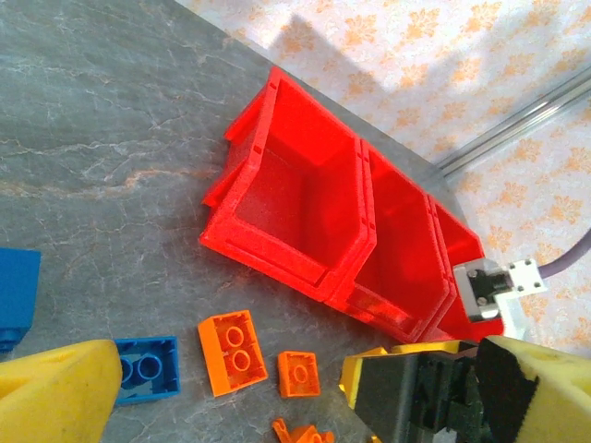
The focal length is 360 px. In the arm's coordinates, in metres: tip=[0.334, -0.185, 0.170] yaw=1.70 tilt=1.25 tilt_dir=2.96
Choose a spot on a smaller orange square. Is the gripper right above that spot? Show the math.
Smaller orange square: pixel (298, 369)
Spot straight below the gripper: (94, 432)
Gap right in the picture ≈ 0.131 m
Gap up in the picture ≈ 0.056 m
Picture right, in the arm's axes = (cos(yaw), sin(yaw)) = (cos(1.70), sin(1.70)) = (-0.129, 0.992)
Picture up, in the arm's axes = (-sin(yaw), cos(yaw)) = (-0.992, -0.129)
Move = gap right × picture right + gap up × picture up = 0.131 × (-0.129, 0.992) + 0.056 × (-0.992, -0.129) = (-0.072, 0.123) m
Target = tip + move = (0.334, -0.185) + (-0.072, 0.123) = (0.262, -0.062) m
Length of the move = √((-0.072)² + 0.123²) = 0.143 m
Lined up (within 0.02 m)? 0.143 ≥ 0.02, so no
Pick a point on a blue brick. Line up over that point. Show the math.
Blue brick: pixel (19, 265)
Spot straight below the gripper: (94, 432)
Gap right in the picture ≈ -0.065 m
Gap up in the picture ≈ 0.060 m
Picture right, in the arm's axes = (cos(yaw), sin(yaw)) = (cos(1.70), sin(1.70)) = (-0.129, 0.992)
Picture up, in the arm's axes = (-sin(yaw), cos(yaw)) = (-0.992, -0.129)
Move = gap right × picture right + gap up × picture up = -0.065 × (-0.129, 0.992) + 0.060 × (-0.992, -0.129) = (-0.051, -0.072) m
Target = tip + move = (0.334, -0.185) + (-0.051, -0.072) = (0.283, -0.257) m
Length of the move = √((-0.051)² + (-0.072)²) = 0.088 m
Already lined up (within 0.02 m)? 0.088 ≥ 0.02, so no
